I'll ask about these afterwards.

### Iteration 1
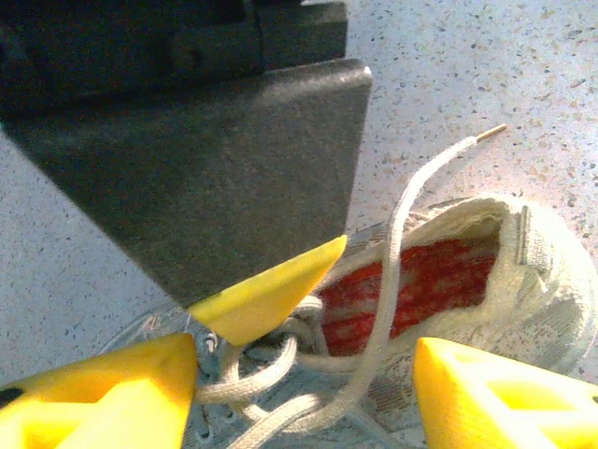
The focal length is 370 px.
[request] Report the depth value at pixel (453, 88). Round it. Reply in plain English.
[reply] Pixel (453, 88) has a depth from the camera of 19 cm.
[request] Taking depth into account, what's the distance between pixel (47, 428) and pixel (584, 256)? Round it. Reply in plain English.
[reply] The distance from pixel (47, 428) to pixel (584, 256) is 14 cm.
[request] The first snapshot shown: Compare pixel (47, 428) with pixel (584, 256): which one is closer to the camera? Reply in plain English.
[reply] Of pixel (584, 256) and pixel (47, 428), the one nearer the lens is pixel (47, 428).
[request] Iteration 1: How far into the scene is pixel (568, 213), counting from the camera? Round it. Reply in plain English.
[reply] Relative to the camera, pixel (568, 213) sits at a depth of 16 cm.

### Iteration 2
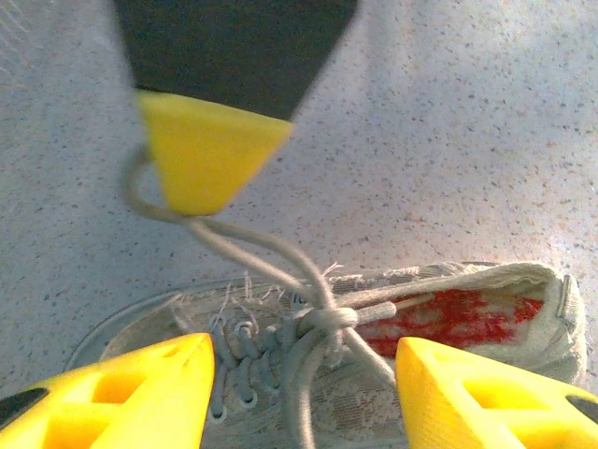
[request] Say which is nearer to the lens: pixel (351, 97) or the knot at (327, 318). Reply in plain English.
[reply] Comparing pixel (351, 97) and the knot at (327, 318), the smaller distance from the camera belongs to the knot at (327, 318).
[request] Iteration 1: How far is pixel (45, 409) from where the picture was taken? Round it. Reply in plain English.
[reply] In camera coordinates, pixel (45, 409) has a depth of 6 cm.
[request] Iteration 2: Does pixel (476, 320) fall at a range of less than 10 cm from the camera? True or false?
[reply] False
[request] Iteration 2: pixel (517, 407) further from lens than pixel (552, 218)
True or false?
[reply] False
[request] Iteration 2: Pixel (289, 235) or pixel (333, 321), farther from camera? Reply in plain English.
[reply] Of the pair pixel (289, 235) and pixel (333, 321), the one farther out is pixel (289, 235).
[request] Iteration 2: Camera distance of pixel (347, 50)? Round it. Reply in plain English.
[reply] The scene depth at pixel (347, 50) is 30 cm.
